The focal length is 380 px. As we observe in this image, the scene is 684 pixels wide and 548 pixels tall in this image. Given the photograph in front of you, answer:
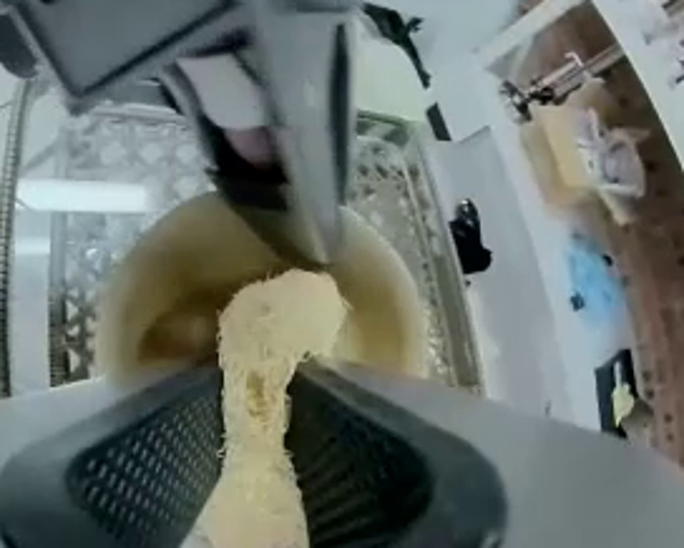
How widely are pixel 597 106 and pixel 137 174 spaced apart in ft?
3.78

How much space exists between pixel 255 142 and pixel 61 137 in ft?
1.07

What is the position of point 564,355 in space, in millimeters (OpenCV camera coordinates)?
(558, 223, 953)

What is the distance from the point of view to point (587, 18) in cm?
114.0

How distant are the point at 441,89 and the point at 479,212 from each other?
1.834 feet

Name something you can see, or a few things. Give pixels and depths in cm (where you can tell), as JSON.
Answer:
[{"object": "yellow sponge", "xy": [252, 403], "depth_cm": 8.6}, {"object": "bowl", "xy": [157, 277]}]

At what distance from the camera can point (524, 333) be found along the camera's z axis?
1515mm

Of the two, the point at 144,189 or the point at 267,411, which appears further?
the point at 144,189

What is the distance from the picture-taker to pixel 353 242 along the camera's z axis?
15.8cm

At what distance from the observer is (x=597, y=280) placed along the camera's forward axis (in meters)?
0.96

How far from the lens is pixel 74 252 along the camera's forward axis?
0.30 metres

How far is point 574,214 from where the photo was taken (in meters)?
1.10

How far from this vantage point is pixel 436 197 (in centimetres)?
62.9

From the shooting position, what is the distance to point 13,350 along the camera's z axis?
254 millimetres

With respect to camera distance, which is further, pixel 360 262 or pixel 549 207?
pixel 549 207

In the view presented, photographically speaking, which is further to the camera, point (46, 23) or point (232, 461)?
point (232, 461)

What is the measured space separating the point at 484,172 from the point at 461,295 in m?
1.16

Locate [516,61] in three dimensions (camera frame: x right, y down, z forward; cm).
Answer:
(54.5, -58.8, 98.5)
